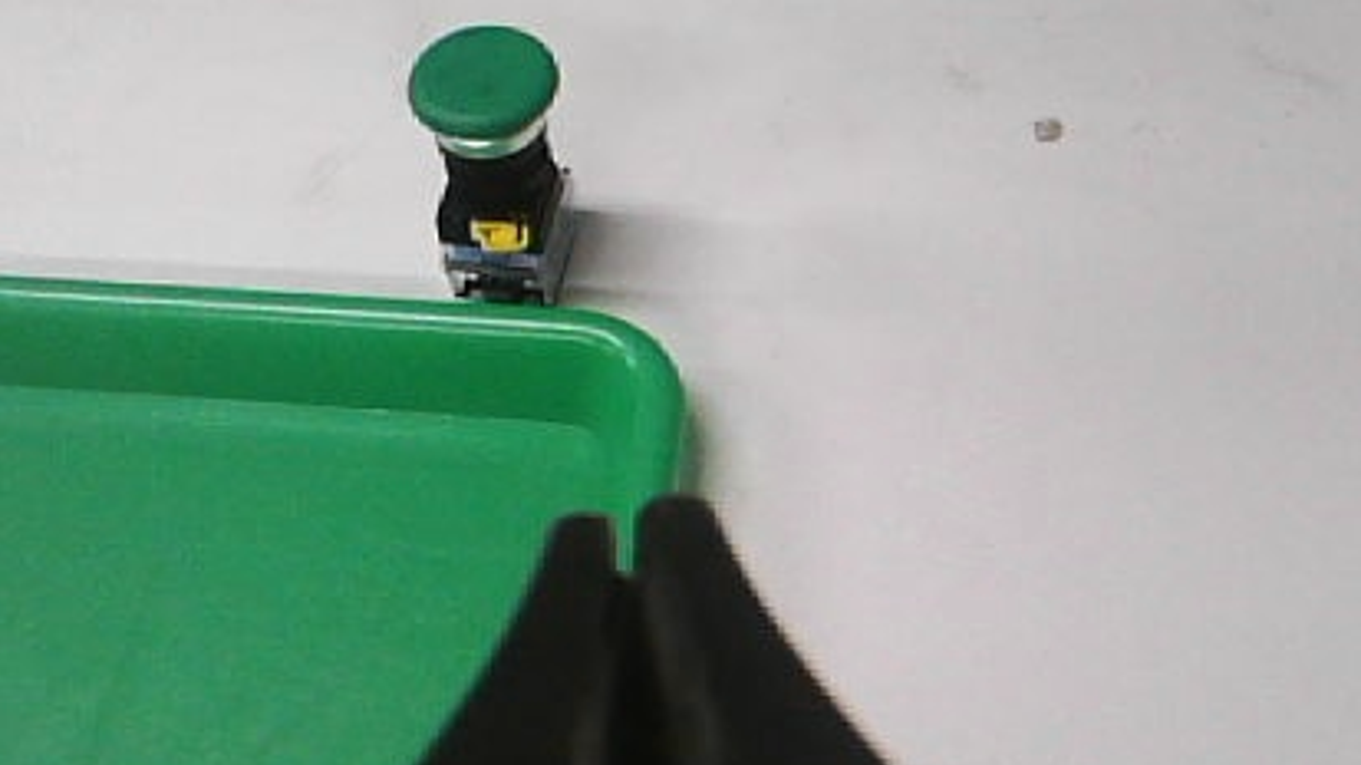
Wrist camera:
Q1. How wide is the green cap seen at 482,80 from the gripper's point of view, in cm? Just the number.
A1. 3.6

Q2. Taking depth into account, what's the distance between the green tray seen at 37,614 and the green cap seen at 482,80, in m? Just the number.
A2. 0.170

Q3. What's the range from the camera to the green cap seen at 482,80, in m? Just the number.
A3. 0.402

